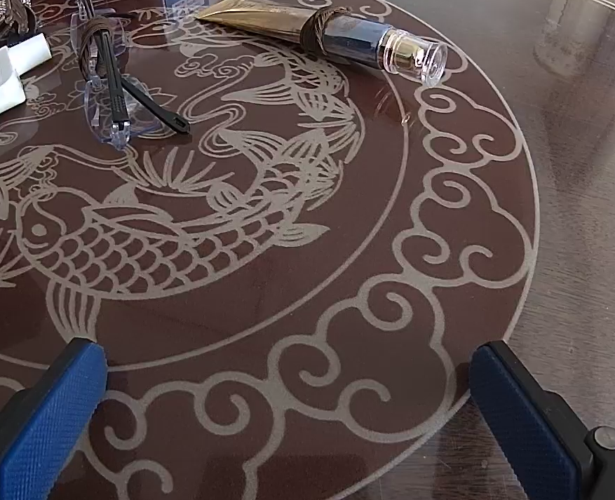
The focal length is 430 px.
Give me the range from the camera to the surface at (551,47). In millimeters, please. Around 211 millimeters.
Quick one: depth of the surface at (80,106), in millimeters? Around 163 millimeters.
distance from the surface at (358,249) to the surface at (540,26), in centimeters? Around 22.3 centimeters.
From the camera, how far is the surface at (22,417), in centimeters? Around 6.8 centimeters.
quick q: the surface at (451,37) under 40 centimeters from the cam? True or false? True.
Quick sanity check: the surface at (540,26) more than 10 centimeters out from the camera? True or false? True.
